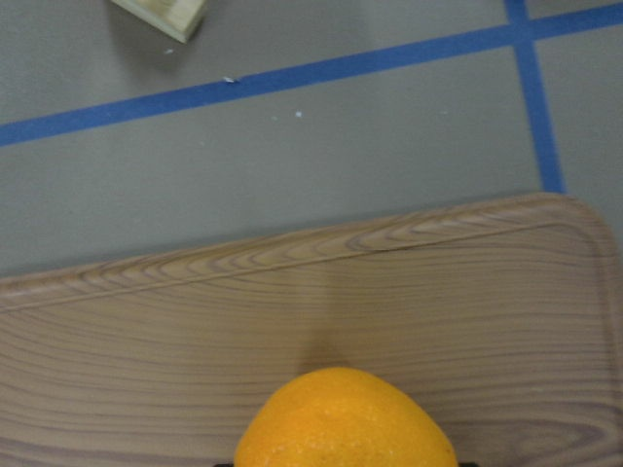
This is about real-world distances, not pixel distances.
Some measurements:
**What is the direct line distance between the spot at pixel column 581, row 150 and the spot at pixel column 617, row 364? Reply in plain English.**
A straight line from the spot at pixel column 581, row 150 to the spot at pixel column 617, row 364 would be 97 mm long.

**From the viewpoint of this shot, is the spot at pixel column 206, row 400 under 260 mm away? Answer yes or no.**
Yes.

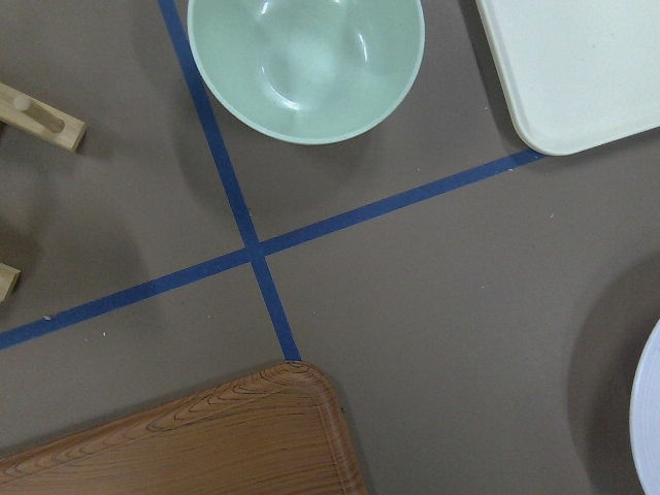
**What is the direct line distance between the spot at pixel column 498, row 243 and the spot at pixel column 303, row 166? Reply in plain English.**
A straight line from the spot at pixel column 498, row 243 to the spot at pixel column 303, row 166 would be 149 mm long.

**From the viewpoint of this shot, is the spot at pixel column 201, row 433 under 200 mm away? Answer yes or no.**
No.

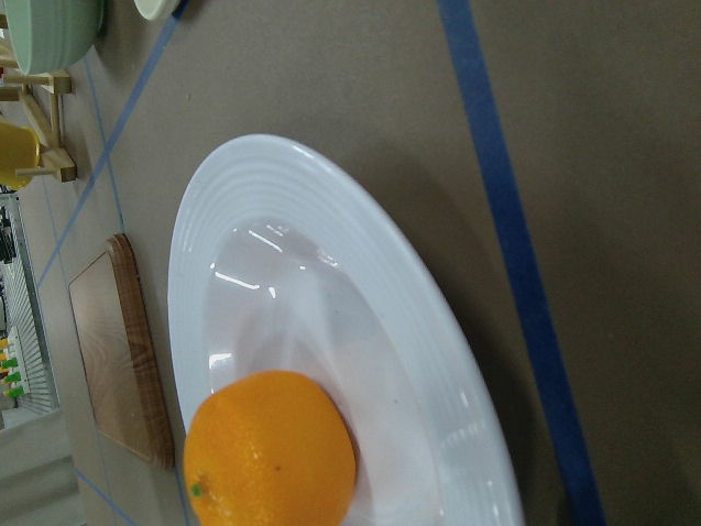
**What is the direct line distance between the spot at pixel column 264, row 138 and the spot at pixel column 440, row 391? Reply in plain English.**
A straight line from the spot at pixel column 264, row 138 to the spot at pixel column 440, row 391 would be 97 mm long.

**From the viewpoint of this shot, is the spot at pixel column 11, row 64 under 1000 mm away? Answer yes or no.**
Yes.

